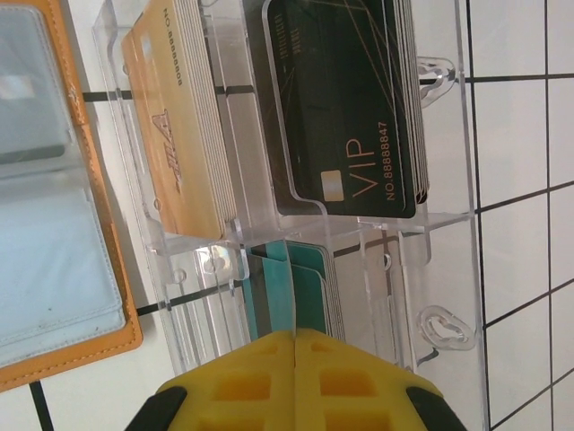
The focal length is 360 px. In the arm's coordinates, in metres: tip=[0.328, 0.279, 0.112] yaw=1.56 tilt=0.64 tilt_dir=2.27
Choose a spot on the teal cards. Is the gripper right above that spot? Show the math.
Teal cards: pixel (309, 287)
Going straight down, the gripper lands at: (197, 279)
Offset right in the image ≈ 0.021 m
Offset up in the image ≈ 0.008 m, ignoring height (the point only appears below the landing spot because of the viewpoint)
Image right, in the arm's axes = (cos(yaw), sin(yaw)) = (cos(1.56), sin(1.56)) = (0.011, 1.000)
Image up, in the arm's axes = (-sin(yaw), cos(yaw)) = (-1.000, 0.011)
Move = offset right × image right + offset up × image up = 0.021 × (0.011, 1.000) + 0.008 × (-1.000, 0.011) = (-0.008, 0.021) m
New position = tip + move = (0.328, 0.279) + (-0.008, 0.021) = (0.320, 0.300) m
Length of the move = √((-0.008)² + 0.021²) = 0.022 m
Lined up (within 0.02 m)? 0.022 ≥ 0.02, so no
